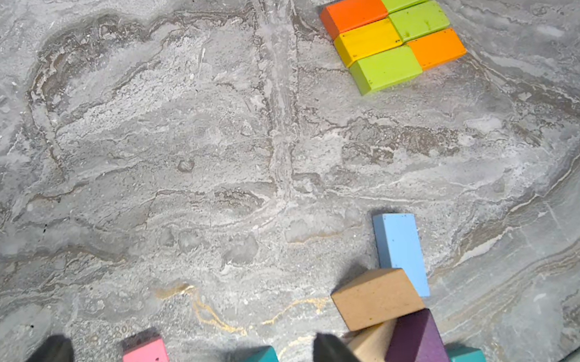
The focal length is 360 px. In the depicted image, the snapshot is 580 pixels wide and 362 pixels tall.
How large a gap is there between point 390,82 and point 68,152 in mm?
291

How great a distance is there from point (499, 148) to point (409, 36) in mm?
131

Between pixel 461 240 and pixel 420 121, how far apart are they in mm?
104

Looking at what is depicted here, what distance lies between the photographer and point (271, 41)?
0.347 metres

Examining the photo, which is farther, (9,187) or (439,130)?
(439,130)

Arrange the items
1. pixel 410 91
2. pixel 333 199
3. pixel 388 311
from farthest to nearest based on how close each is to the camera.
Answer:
1. pixel 410 91
2. pixel 333 199
3. pixel 388 311

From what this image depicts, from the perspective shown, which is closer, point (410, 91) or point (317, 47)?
point (317, 47)

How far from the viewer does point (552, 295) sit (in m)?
0.386

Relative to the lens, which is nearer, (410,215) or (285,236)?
(285,236)

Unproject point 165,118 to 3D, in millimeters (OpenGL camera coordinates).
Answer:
(-106, 50, -292)

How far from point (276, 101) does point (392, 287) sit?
0.166 metres

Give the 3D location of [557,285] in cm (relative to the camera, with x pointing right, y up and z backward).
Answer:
(21.8, -8.1, -39.0)

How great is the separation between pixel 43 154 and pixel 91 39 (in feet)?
0.348

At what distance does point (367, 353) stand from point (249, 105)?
0.201 meters

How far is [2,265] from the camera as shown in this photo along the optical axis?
22.4cm

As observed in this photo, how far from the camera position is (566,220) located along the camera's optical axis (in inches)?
16.21

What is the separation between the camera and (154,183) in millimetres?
278

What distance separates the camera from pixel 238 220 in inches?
11.69

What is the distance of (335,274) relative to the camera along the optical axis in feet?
1.042

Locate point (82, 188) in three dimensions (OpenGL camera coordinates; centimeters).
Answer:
(-16.1, -0.6, -25.6)

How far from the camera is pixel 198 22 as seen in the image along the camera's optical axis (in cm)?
32.4

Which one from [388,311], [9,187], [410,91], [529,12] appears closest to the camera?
[9,187]

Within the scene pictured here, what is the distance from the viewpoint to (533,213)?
40.1 cm
